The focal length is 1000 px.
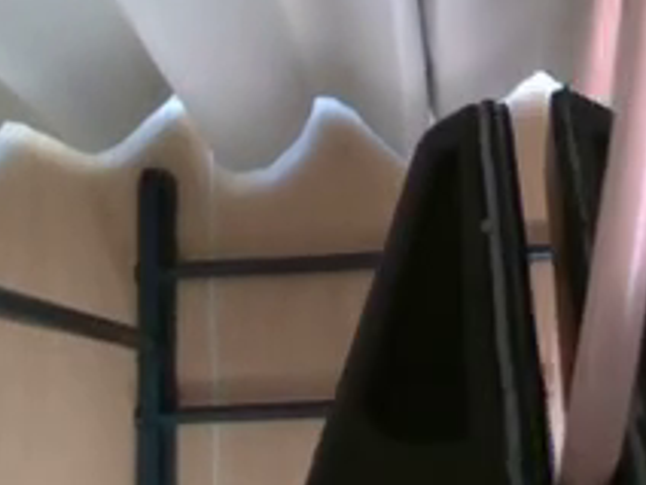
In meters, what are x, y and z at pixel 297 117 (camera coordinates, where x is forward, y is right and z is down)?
(1.160, -0.028, -0.146)

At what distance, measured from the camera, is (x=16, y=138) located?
127.9 centimetres

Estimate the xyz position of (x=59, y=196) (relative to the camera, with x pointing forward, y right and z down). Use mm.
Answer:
(1258, -315, -58)

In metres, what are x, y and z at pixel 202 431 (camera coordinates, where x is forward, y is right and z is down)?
(1.177, -0.133, 0.212)

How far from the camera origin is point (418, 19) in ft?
2.69

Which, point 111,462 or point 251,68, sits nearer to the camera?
point 251,68

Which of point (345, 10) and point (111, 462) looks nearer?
point (345, 10)

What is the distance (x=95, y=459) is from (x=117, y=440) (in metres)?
0.03

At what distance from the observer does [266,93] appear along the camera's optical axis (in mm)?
1058

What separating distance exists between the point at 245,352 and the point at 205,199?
19.1 centimetres

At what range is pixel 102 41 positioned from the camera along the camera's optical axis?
0.96 m

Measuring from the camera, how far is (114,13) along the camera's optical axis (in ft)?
2.98

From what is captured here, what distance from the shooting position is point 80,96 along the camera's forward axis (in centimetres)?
107.9

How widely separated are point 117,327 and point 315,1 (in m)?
0.38

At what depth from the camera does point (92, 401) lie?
1201 millimetres

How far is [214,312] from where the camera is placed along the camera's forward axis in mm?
1205

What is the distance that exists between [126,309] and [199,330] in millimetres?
91

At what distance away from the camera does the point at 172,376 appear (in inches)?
46.72

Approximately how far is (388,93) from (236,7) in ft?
0.63

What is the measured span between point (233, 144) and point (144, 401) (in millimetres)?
304
